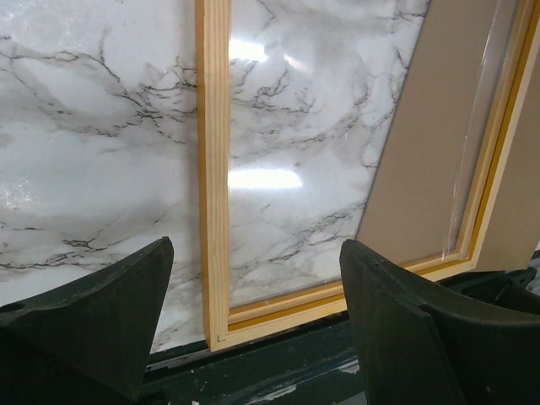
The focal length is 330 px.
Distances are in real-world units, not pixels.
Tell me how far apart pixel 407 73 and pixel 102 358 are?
0.301 m

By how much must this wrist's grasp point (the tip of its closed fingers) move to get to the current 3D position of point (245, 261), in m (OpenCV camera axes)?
(-0.015, 0.027, 0.123)

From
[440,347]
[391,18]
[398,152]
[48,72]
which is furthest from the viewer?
[398,152]

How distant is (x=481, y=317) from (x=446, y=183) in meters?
0.337

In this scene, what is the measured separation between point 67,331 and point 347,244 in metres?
0.103

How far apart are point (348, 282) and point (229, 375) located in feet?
0.743

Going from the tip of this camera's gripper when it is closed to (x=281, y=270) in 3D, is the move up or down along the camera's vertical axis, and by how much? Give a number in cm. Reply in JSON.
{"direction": "down", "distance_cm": 3.8}

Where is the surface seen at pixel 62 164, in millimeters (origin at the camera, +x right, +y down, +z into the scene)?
(-120, -24, 188)

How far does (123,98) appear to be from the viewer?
19.1cm

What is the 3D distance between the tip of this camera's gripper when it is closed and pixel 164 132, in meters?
0.108

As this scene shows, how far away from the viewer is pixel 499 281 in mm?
501

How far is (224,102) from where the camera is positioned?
202 mm

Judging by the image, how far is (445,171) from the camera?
13.83 inches

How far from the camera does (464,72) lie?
31.7 centimetres

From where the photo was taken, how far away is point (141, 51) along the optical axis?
18.8 centimetres

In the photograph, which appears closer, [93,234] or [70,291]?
[70,291]

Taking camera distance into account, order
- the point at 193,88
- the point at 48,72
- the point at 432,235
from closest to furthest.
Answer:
the point at 48,72 → the point at 193,88 → the point at 432,235

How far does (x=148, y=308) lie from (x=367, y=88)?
237mm

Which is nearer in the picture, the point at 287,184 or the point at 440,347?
the point at 440,347

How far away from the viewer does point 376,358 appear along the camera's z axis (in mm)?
101

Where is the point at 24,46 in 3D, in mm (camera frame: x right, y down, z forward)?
(-124, -80, 164)

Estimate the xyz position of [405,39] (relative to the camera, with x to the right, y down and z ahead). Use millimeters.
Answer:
(111, -139, 272)

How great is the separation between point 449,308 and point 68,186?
203 mm

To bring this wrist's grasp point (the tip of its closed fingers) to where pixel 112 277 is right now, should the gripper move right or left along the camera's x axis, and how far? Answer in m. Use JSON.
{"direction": "left", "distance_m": 0.041}

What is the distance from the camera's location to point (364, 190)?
12.10 inches

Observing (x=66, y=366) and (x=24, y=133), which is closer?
(x=66, y=366)

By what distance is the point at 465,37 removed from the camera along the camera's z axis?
0.303 meters
